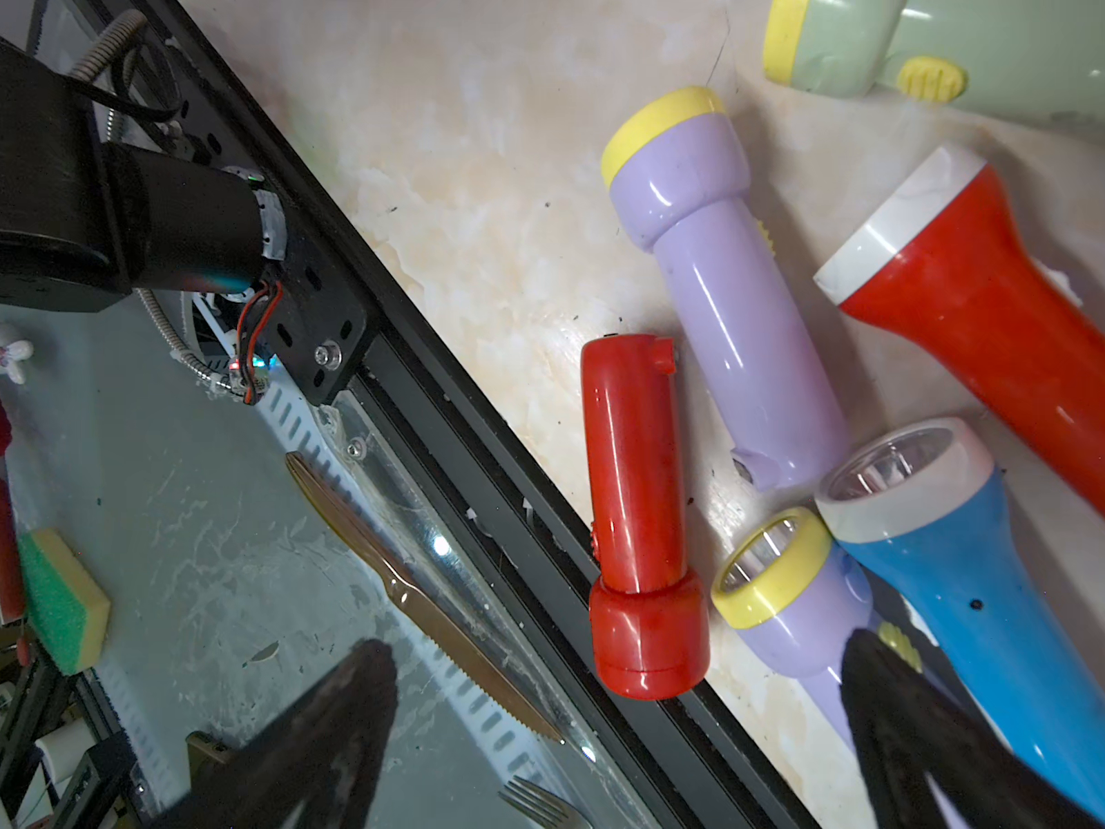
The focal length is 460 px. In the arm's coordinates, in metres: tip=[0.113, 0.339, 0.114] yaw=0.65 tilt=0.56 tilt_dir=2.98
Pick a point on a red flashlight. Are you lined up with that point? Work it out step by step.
Red flashlight: at (646, 599)
Going straight down, the gripper lands at: (722, 515)
Gap right in the picture: about -0.019 m
Gap up in the picture: about -0.020 m
Picture right, in the arm's axes = (cos(yaw), sin(yaw)) = (cos(0.65), sin(0.65)) = (0.796, 0.605)
Picture up, in the arm's axes = (-sin(yaw), cos(yaw)) = (-0.605, 0.796)
Move = gap right * picture right + gap up * picture up = -0.019 * (0.796, 0.605) + (-0.020) * (-0.605, 0.796) = (-0.003, -0.027) m
Goal = tip + move = (0.113, 0.339) + (-0.003, -0.027) = (0.110, 0.312) m
Length of the move = sqrt((-0.003)^2 + (-0.027)^2) = 0.027 m
Lined up (within 0.02 m)? 0.027 >= 0.02, so no
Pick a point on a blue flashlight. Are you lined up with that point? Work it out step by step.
Blue flashlight: at (913, 502)
Going straight down, the gripper lands at: (722, 515)
Gap right in the picture: about 0.059 m
Gap up in the picture: about 0.024 m
Picture right, in the arm's axes = (cos(yaw), sin(yaw)) = (cos(0.65), sin(0.65)) = (0.796, 0.605)
Picture up, in the arm's axes = (-sin(yaw), cos(yaw)) = (-0.605, 0.796)
Move = gap right * picture right + gap up * picture up = 0.059 * (0.796, 0.605) + 0.024 * (-0.605, 0.796) = (0.032, 0.055) m
Goal = tip + move = (0.113, 0.339) + (0.032, 0.055) = (0.145, 0.394) m
Length of the move = sqrt(0.032^2 + 0.055^2) = 0.064 m
Lined up (within 0.02 m)? 0.064 >= 0.02, so no
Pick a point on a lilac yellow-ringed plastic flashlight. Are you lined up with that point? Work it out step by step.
Lilac yellow-ringed plastic flashlight: at (673, 159)
Going straight down, the gripper lands at: (722, 515)
Gap right in the picture: about -0.007 m
Gap up in the picture: about 0.116 m
Picture right, in the arm's axes = (cos(yaw), sin(yaw)) = (cos(0.65), sin(0.65)) = (0.796, 0.605)
Picture up, in the arm's axes = (-sin(yaw), cos(yaw)) = (-0.605, 0.796)
Move = gap right * picture right + gap up * picture up = -0.007 * (0.796, 0.605) + 0.116 * (-0.605, 0.796) = (-0.076, 0.088) m
Goal = tip + move = (0.113, 0.339) + (-0.076, 0.088) = (0.037, 0.427) m
Length of the move = sqrt((-0.076)^2 + 0.088^2) = 0.116 m
Lined up (within 0.02 m)? 0.116 >= 0.02, so no
